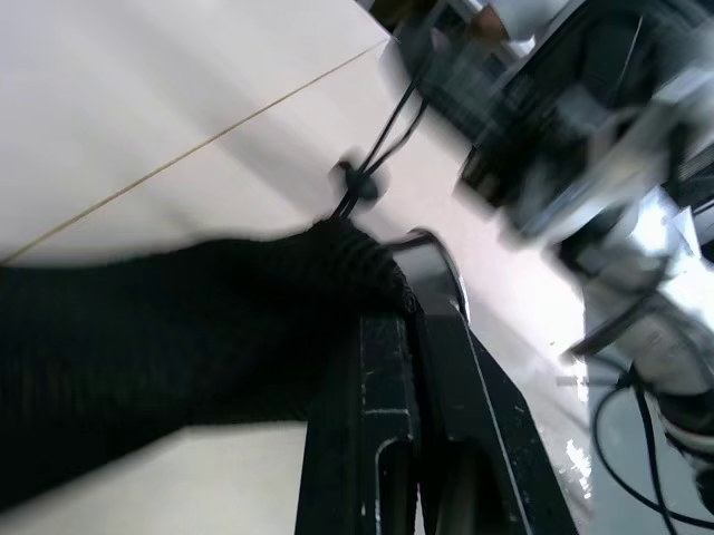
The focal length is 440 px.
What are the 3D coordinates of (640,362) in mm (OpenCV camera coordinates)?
(165, 55, 253)

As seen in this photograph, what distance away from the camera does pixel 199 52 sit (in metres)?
0.358

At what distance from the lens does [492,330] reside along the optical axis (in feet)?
1.258

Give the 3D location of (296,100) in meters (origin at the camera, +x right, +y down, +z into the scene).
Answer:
(-0.055, -0.154, 0.399)

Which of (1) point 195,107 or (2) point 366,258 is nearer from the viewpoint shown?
(2) point 366,258

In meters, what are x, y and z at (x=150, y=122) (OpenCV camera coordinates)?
(-0.137, -0.098, 0.290)

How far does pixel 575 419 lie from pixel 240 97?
39.5 centimetres

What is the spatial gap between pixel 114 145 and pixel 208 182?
0.190 feet

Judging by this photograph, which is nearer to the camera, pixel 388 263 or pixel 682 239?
pixel 388 263

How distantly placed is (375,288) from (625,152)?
0.403 ft

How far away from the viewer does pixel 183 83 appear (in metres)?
0.328

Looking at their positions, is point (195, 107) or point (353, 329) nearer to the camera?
point (353, 329)

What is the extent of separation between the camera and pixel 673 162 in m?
0.147

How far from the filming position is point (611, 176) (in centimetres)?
15.7

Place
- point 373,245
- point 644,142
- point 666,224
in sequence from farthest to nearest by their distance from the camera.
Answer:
point 666,224, point 644,142, point 373,245

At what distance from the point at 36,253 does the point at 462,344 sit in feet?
0.719

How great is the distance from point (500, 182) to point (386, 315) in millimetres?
138

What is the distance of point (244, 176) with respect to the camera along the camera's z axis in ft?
1.025

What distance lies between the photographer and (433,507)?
0.062 m

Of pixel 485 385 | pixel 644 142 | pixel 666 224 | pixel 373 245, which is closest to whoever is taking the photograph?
pixel 485 385

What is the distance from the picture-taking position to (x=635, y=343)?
244 mm

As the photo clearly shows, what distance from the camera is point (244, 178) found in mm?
312

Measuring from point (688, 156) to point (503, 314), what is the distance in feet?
0.896
